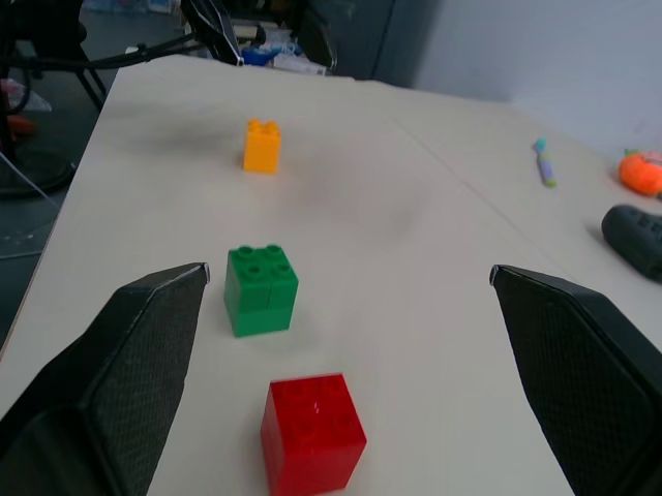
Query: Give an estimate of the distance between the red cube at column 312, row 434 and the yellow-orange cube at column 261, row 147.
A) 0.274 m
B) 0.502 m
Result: A) 0.274 m
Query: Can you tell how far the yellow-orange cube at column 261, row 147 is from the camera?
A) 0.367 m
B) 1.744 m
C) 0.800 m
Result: A) 0.367 m
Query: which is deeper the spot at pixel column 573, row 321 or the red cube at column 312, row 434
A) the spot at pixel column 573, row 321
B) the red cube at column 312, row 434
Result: B) the red cube at column 312, row 434
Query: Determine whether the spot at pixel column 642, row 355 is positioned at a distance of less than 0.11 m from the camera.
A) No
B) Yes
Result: B) Yes
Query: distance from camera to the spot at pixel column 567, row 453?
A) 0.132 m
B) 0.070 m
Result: B) 0.070 m
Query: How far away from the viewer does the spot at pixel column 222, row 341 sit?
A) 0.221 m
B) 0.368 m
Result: A) 0.221 m
